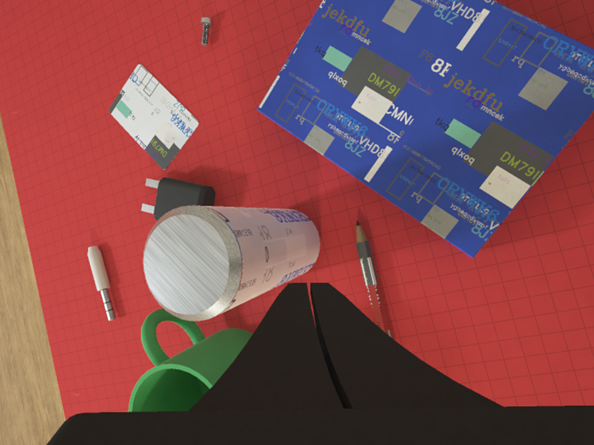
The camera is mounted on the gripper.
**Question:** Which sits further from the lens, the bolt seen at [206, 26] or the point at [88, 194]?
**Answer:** the point at [88, 194]

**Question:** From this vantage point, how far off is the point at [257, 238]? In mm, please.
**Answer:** about 183 millimeters

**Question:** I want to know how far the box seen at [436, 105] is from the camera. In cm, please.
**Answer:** about 22.7 centimeters

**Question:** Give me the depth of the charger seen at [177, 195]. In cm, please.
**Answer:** about 30.1 centimeters

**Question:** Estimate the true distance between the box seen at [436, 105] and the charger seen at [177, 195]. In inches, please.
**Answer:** about 7.9 inches

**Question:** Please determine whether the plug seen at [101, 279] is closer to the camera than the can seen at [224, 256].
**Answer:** no

